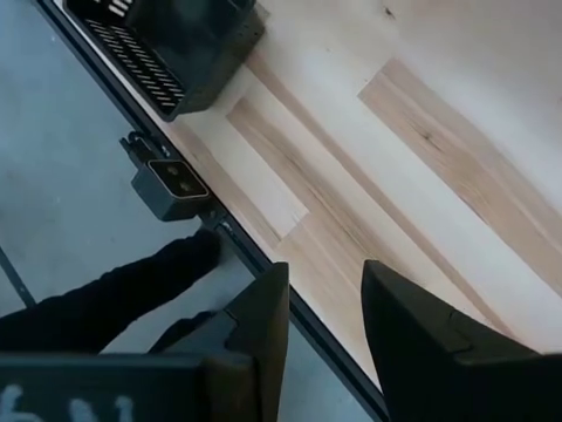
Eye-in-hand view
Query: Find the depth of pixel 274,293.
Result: 82 millimeters
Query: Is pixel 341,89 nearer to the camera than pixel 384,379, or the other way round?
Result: pixel 384,379
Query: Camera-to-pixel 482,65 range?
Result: 254 millimeters
